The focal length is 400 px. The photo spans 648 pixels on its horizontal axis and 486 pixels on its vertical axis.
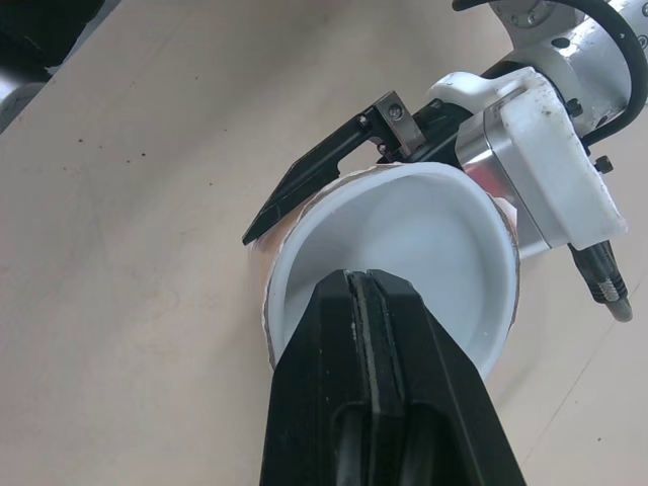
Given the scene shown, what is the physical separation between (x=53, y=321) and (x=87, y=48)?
15.1cm

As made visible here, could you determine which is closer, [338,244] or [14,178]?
[338,244]

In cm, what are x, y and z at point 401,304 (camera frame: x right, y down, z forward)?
(1.4, 1.1, 7.3)

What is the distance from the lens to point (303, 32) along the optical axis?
0.765 feet

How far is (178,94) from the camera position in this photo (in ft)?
0.727

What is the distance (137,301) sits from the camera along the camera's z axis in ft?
0.745

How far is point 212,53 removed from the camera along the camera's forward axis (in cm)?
22.3

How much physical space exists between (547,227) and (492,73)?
7.7cm

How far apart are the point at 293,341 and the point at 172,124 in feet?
0.631

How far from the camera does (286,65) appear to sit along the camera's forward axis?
0.232 metres

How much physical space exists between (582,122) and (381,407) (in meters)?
0.159

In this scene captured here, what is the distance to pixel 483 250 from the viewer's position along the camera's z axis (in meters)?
0.107

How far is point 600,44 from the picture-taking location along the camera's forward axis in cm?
14.7

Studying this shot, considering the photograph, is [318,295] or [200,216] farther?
[200,216]

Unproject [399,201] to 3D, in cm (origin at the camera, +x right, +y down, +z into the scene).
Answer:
(1.9, -1.1, 10.2)

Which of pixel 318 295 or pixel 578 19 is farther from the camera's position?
pixel 578 19

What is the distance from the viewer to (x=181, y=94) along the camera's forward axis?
0.728 ft

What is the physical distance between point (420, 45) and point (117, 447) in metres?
0.308

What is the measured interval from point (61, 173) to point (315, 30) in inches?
6.51

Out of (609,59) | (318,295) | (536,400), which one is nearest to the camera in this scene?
(318,295)

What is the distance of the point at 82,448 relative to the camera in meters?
0.228

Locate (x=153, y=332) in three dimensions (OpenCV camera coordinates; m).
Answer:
(-0.101, 0.052, 0.231)

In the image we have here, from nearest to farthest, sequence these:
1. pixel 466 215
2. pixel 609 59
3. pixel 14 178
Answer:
pixel 466 215, pixel 609 59, pixel 14 178
